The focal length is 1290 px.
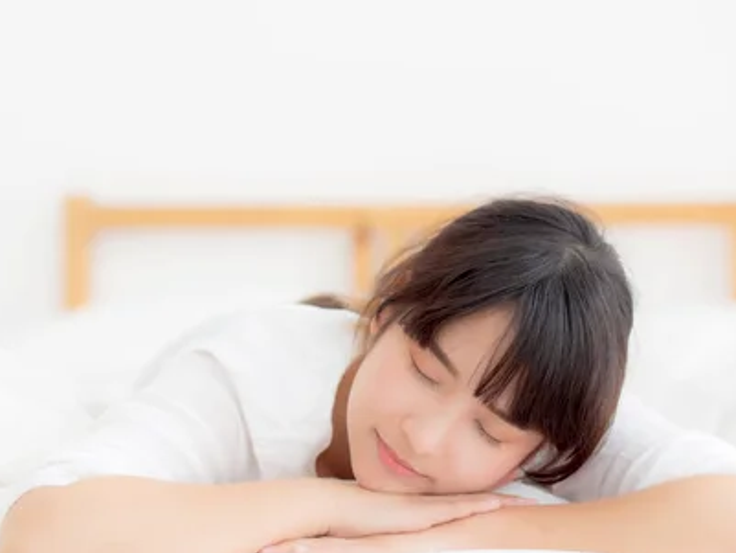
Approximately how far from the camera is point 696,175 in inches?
91.0

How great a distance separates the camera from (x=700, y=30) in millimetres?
2336

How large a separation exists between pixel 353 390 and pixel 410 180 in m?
1.30

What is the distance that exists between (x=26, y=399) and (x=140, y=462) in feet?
1.31

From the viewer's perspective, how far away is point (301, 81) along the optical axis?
2.30m

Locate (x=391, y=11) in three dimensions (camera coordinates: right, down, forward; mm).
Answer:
(43, -474, 2318)

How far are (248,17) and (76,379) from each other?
3.01 feet

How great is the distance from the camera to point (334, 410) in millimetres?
1181

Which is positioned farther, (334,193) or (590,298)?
(334,193)

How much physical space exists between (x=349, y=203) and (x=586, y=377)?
135 cm

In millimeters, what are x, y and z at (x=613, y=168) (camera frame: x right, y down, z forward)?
(436, -192, 2311)

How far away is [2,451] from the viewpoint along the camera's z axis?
3.80 feet

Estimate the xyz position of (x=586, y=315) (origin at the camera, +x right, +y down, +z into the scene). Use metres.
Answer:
(0.16, 0.03, 0.97)

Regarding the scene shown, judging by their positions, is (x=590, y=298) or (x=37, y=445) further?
(x=37, y=445)

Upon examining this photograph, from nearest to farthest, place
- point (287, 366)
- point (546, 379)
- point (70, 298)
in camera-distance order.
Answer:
point (546, 379) → point (287, 366) → point (70, 298)

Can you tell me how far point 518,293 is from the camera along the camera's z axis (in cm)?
95

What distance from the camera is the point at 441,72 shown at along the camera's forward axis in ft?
7.61

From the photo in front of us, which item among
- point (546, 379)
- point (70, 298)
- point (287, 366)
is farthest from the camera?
point (70, 298)

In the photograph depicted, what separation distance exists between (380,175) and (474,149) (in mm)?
173

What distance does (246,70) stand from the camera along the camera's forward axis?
2292mm

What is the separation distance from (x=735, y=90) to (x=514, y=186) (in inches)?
16.9

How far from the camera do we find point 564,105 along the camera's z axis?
2321 millimetres

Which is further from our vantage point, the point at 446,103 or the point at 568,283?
the point at 446,103
